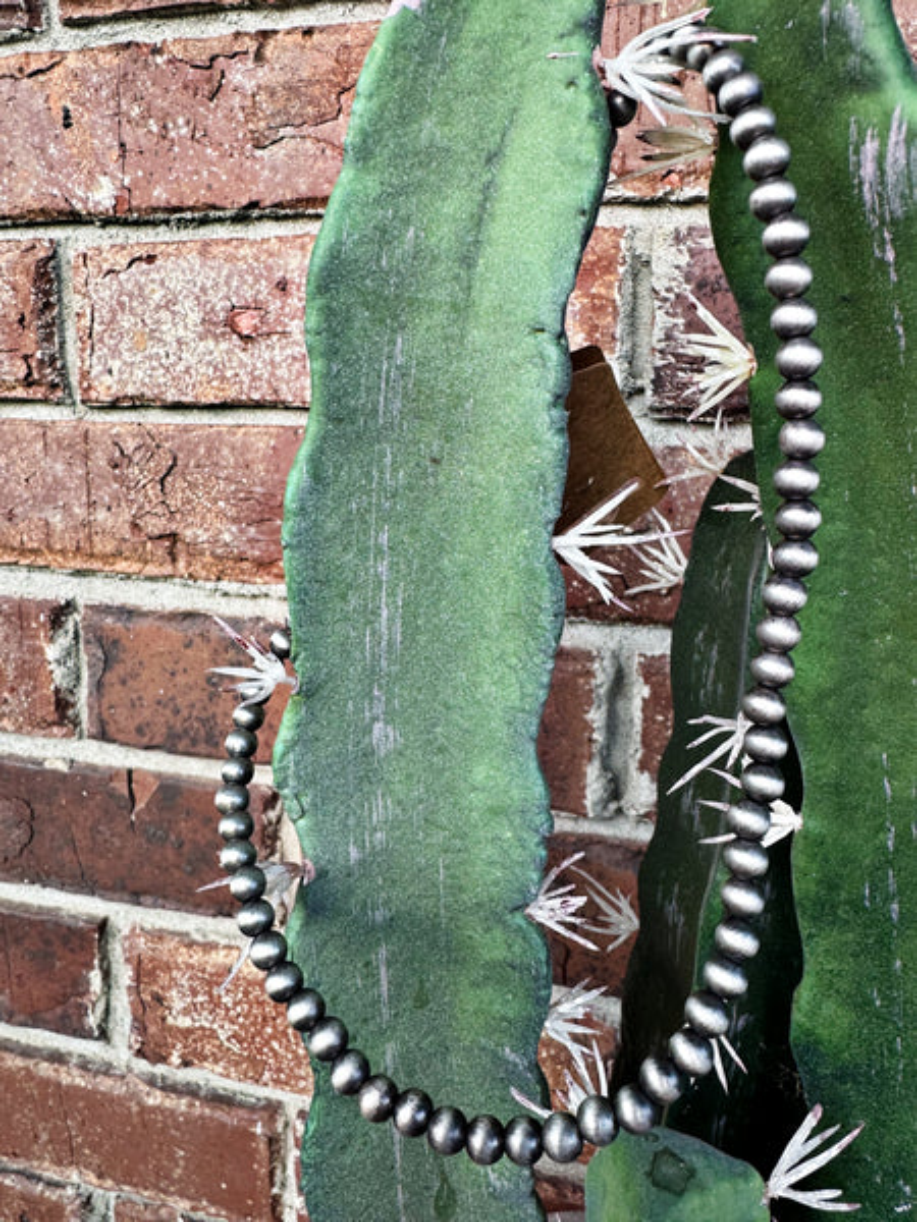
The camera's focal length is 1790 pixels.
I'd like the distance from the camera to point (198, 5). Give it in millimetres. Digits only.
Answer:
658
Estimate the true distance between the red brick seen at (194, 322) and the silver bead necklace seen at (754, 740). Give it in millimetres. Digits only.
Answer:
323
How distant is point (129, 436) from point (196, 707)? Give it in millimetres. Digits only.
Answer:
109
Who is nearer to the camera, the silver bead necklace seen at (754, 740) or the red brick seen at (194, 322)?
Answer:
silver bead necklace
how far point (198, 5) from point (402, 542)
Give it in millimetres. Digits only.
Answer:
295
Depth of point (129, 436) from the viewer? Give it in millimetres. Digits only.
Answer:
696
